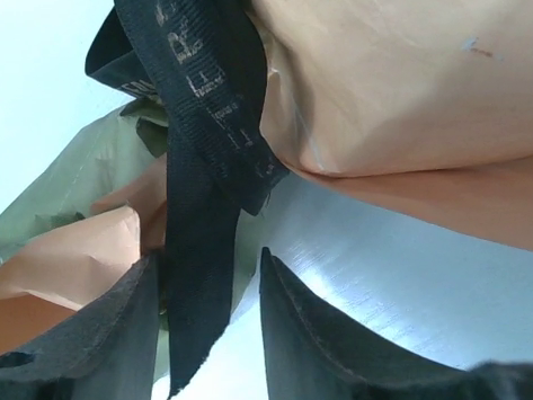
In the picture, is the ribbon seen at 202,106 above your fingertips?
yes

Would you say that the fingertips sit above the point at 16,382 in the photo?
yes

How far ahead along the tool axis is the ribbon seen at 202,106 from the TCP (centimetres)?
2.1

